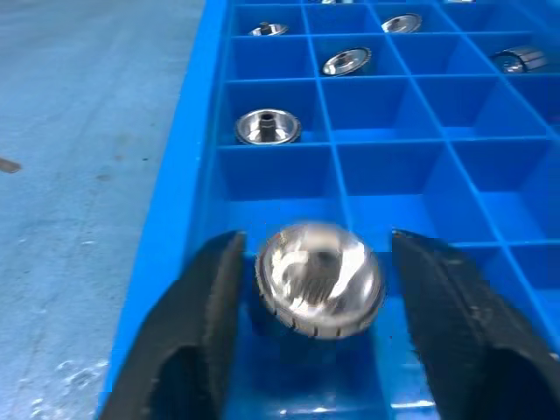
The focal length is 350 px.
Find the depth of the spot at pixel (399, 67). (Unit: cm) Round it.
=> 20 cm
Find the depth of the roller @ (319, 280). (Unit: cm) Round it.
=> 10 cm
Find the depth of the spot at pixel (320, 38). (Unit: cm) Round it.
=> 22 cm
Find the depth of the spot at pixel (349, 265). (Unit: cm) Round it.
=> 10 cm
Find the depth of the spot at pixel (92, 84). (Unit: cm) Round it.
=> 28 cm
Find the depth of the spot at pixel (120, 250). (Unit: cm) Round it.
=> 17 cm
